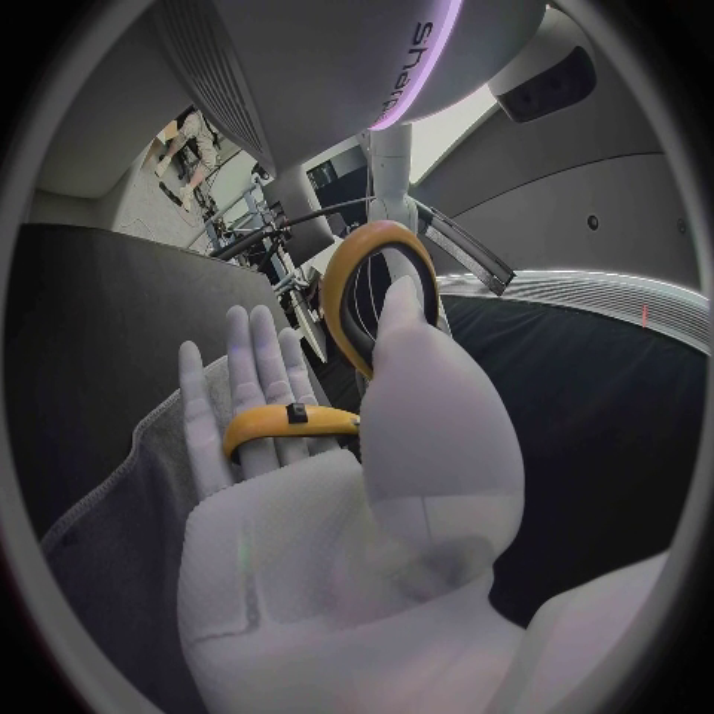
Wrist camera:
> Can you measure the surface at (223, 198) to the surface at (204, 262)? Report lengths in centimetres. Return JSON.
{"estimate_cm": 327}
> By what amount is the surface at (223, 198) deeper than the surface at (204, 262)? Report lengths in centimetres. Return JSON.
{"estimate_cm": 208}
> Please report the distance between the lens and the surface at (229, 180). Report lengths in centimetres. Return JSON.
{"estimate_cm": 229}
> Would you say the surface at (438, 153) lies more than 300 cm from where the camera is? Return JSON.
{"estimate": false}
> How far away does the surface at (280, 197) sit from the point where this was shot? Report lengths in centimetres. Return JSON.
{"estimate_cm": 120}
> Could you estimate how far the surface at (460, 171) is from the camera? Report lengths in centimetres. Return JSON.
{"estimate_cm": 127}
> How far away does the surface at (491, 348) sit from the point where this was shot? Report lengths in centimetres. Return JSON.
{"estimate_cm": 133}
